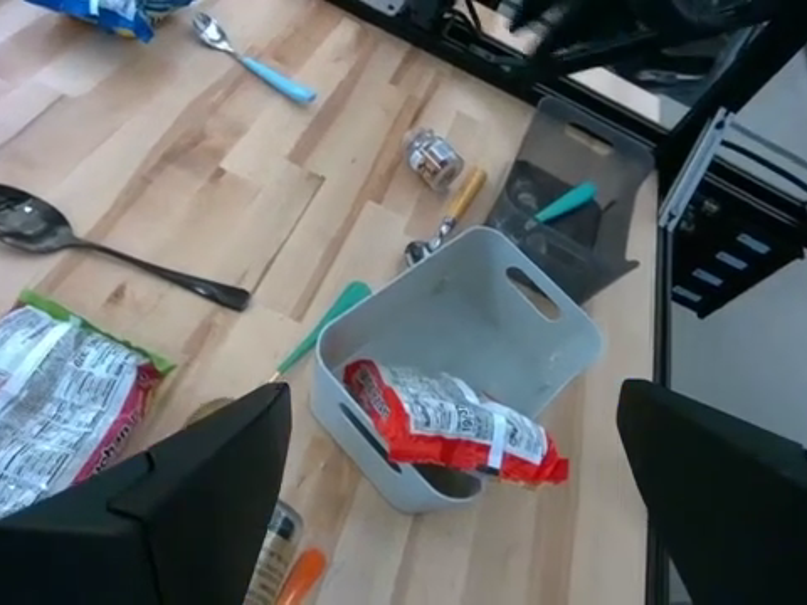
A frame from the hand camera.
(1) Within the frame, could more equal-width items be lined up side by side to the left of the black spoon at (x=24, y=219) than to its right? Answer in JSON.
Solution: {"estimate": "no"}
(2) If a wipe transition reveals the image starting from the left edge, is the gripper revealed after or before the black spoon at (x=24, y=219)? Answer in JSON.
Solution: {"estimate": "after"}
